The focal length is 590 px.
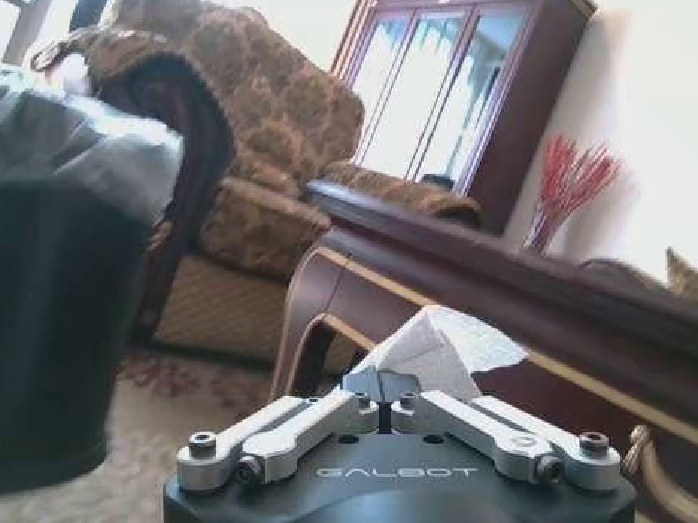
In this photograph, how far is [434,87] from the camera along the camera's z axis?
338.5 cm

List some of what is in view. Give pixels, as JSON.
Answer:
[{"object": "glass-fronted wooden cabinet", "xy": [466, 76]}]

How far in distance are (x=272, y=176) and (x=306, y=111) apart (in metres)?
0.390

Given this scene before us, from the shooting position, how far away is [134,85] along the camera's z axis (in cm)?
111.0

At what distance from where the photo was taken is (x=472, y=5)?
329.3 centimetres

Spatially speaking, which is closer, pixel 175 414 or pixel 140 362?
pixel 175 414

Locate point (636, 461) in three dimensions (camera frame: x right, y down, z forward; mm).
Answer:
(259, 180, 527)

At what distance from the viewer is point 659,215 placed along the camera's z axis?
2626 mm

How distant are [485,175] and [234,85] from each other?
160.3 centimetres

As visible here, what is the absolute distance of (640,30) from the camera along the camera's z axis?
2.930 m

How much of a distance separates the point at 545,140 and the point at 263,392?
7.860 ft

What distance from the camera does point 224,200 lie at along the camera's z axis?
4.261 ft

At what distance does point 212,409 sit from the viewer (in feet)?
3.952

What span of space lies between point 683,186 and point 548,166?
0.595m

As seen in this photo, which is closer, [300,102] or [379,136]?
[300,102]

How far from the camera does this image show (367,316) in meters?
0.841

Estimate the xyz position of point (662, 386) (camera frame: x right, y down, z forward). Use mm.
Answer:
(282, 113, 524)

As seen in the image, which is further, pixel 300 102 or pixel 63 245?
pixel 300 102
